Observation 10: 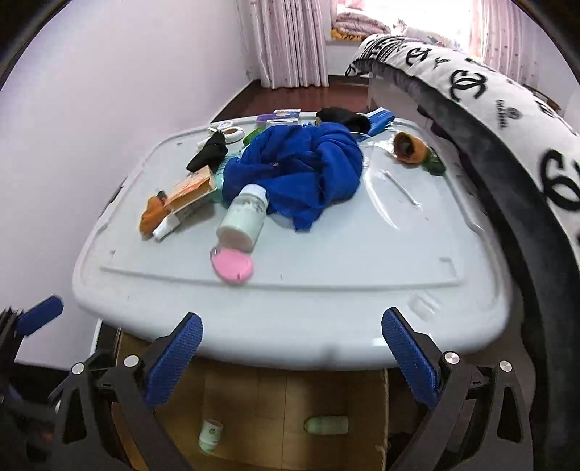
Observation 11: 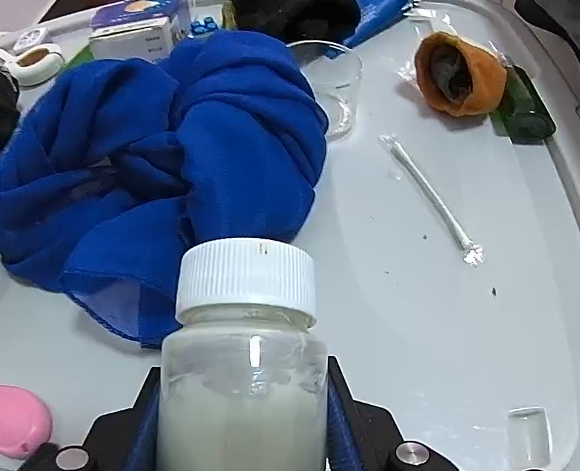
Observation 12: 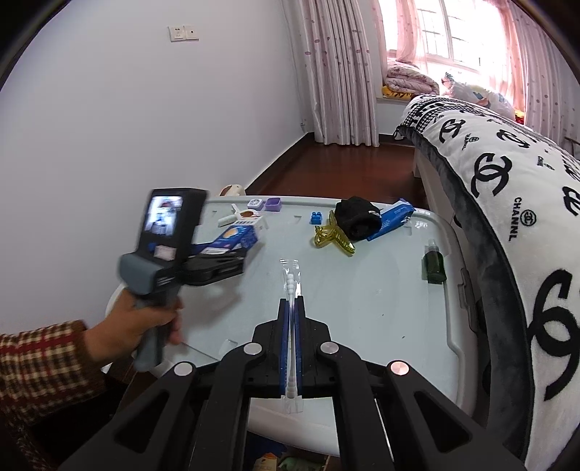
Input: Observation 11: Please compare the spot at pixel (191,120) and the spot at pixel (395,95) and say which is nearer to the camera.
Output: the spot at pixel (191,120)
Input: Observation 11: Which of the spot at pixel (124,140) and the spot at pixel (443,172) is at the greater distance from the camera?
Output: the spot at pixel (443,172)
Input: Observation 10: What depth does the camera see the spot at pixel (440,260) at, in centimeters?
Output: 20.4 centimetres
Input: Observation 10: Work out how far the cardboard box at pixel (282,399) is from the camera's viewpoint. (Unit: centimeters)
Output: 41.2 centimetres
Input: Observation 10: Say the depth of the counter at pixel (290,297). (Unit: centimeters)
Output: 20.3 centimetres
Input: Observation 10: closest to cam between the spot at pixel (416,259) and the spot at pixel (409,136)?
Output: the spot at pixel (416,259)
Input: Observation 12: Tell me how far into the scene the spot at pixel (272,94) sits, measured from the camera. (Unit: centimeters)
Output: 124.2 centimetres
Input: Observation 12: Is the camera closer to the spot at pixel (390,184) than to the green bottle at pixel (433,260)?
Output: no
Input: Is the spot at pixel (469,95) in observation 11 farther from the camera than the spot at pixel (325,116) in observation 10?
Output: no
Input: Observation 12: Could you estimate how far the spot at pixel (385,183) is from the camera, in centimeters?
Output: 126.1 centimetres
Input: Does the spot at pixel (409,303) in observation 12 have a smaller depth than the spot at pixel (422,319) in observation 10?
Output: no
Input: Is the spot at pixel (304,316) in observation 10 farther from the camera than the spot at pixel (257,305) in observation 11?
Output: yes
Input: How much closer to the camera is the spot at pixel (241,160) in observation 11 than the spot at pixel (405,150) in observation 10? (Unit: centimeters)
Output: 10.9 centimetres
